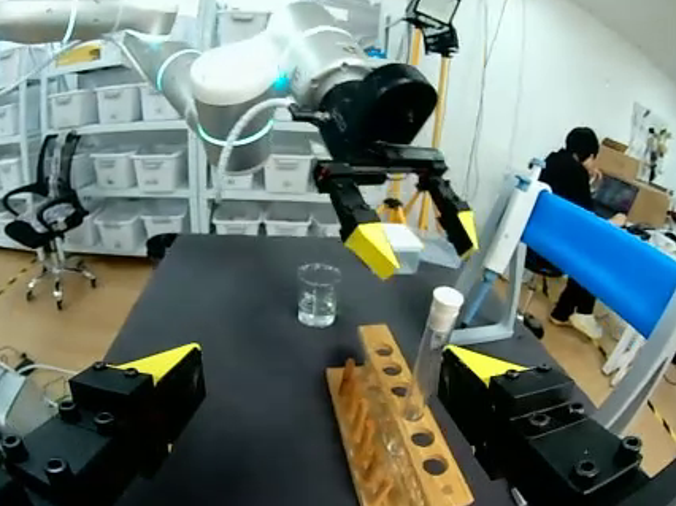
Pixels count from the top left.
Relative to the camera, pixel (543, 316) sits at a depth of 191 cm.
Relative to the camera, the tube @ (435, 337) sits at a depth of 23 cm.
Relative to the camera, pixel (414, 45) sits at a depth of 156 cm.
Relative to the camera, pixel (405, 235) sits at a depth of 72 cm.
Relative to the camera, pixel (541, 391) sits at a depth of 7 cm.
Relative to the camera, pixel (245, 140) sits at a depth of 38 cm.
